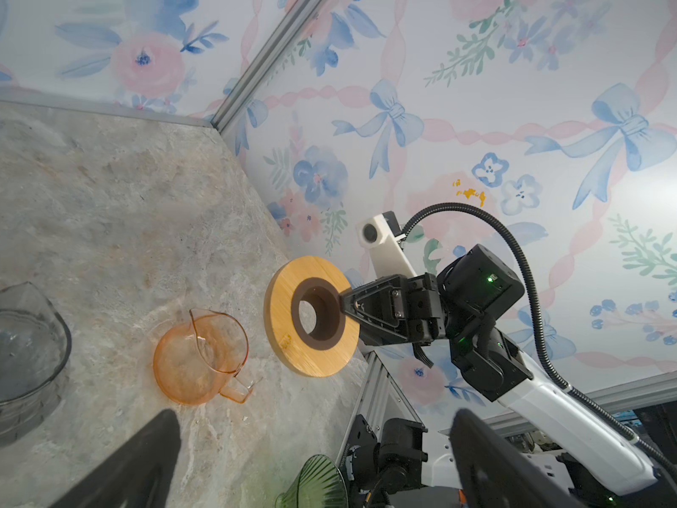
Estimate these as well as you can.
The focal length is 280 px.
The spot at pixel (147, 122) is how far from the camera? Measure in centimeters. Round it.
Approx. 54 centimeters
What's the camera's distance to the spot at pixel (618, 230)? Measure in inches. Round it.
Approx. 23 inches
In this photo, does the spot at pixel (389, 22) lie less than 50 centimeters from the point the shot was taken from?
No
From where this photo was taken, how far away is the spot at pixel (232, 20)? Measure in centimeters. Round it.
Approx. 55 centimeters
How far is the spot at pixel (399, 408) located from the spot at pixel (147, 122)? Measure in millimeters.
Approx. 861 millimeters
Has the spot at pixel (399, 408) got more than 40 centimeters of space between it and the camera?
Yes
